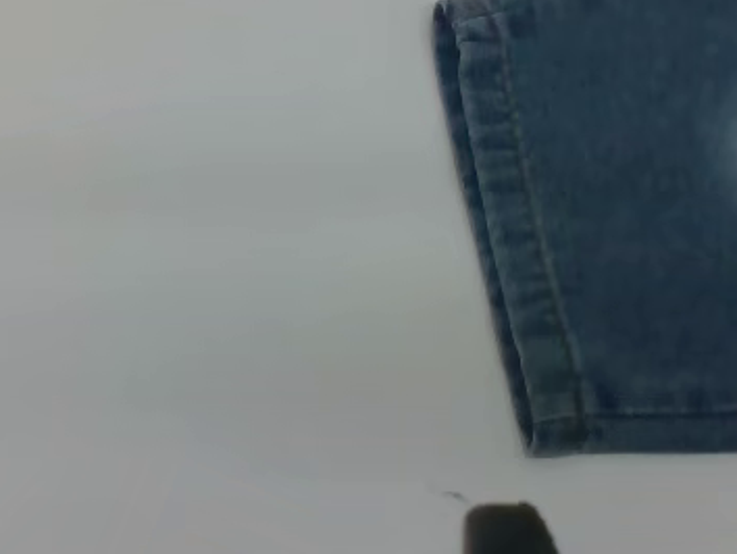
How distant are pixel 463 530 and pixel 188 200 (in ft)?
0.513

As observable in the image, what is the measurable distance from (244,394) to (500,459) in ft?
0.276

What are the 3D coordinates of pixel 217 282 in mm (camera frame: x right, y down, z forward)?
(-51, 2, 433)

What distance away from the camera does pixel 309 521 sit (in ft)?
1.254

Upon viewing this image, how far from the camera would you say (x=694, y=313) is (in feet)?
1.348

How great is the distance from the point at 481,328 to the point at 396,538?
7.8cm

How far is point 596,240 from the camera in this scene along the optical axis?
1.415 ft

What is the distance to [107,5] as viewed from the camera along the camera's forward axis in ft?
1.654

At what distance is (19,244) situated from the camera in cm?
44.5

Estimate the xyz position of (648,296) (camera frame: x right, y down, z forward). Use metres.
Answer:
(0.090, 0.006, 0.416)

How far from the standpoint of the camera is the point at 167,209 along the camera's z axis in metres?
0.451

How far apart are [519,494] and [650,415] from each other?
4.7 cm

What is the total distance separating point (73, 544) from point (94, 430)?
3.9cm

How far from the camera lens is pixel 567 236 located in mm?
434

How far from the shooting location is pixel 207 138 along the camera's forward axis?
0.467 metres

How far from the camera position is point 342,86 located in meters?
0.477

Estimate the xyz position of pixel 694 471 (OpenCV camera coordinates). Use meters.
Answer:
(0.098, 0.059, 0.386)

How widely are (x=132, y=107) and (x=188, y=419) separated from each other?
0.134 metres
